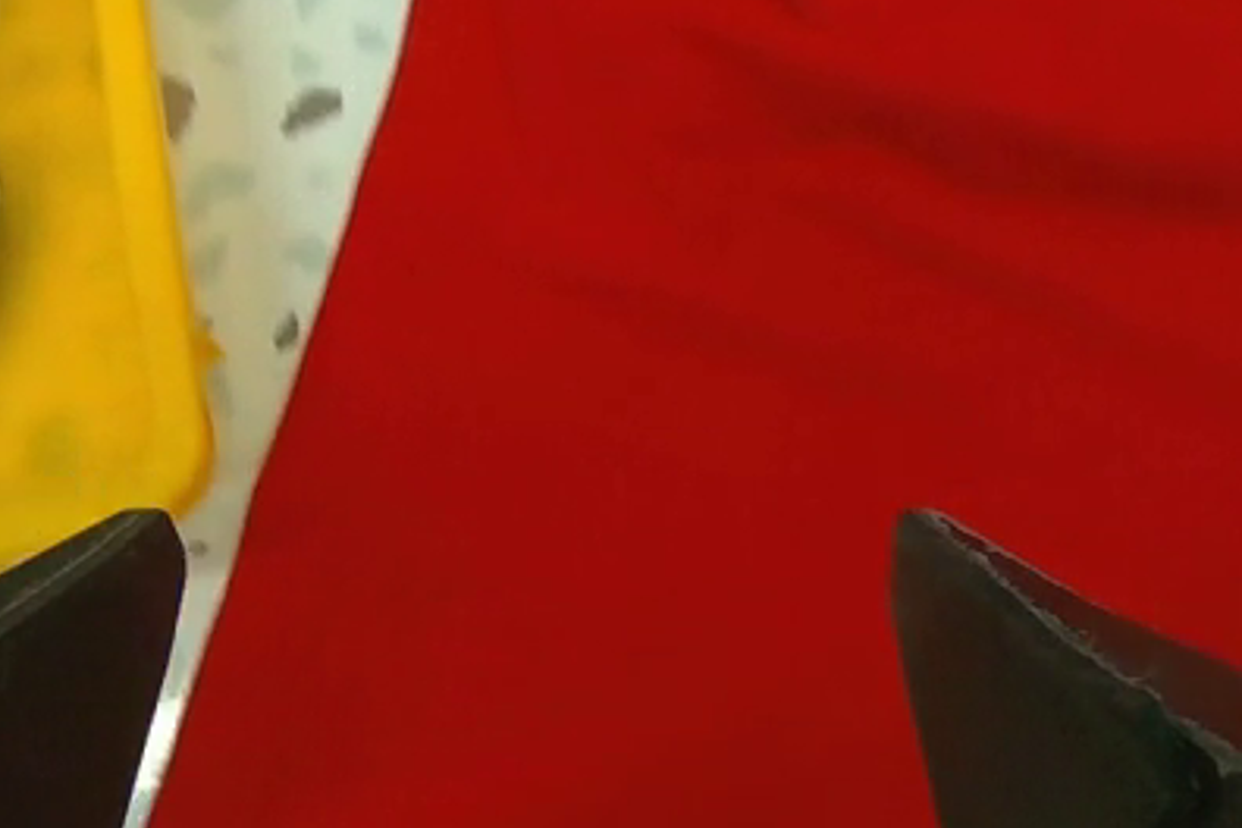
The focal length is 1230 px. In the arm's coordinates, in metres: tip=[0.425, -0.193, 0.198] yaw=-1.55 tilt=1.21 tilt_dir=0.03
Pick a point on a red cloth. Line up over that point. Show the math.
Red cloth: pixel (1020, 108)
Where the gripper would land: (559, 678)
Offset right in the picture ≈ 0.131 m
Offset up in the picture ≈ 0.159 m
Picture right, in the arm's axes = (cos(yaw), sin(yaw)) = (cos(-1.55), sin(-1.55)) = (0.021, -1.000)
Picture up, in the arm's axes = (-sin(yaw), cos(yaw)) = (1.000, 0.021)
Move = offset right × picture right + offset up × picture up = 0.131 × (0.021, -1.000) + 0.159 × (1.000, 0.021) = (0.162, -0.128) m
Goal = tip + move = (0.425, -0.193) + (0.162, -0.128) = (0.587, -0.321) m
Length of the move = √(0.162² + (-0.128)²) = 0.206 m
Lined up already (within 0.02 m)? 0.206 ≥ 0.02, so no
